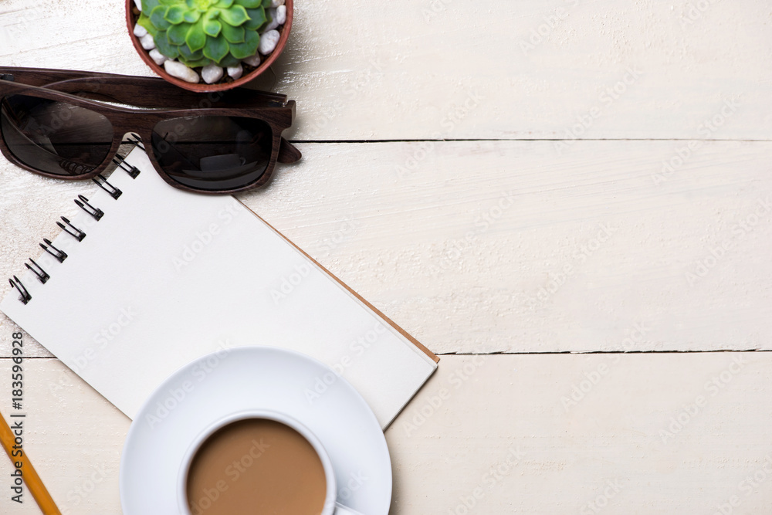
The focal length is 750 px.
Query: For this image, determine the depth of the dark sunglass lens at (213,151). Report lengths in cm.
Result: Close to 37.0 centimetres.
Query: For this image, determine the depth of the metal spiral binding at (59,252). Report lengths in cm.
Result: Close to 37.3 centimetres.
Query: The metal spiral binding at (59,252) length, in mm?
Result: My estimate is 87 millimetres.
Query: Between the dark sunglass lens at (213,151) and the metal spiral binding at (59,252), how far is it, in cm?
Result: Around 9.1 centimetres.
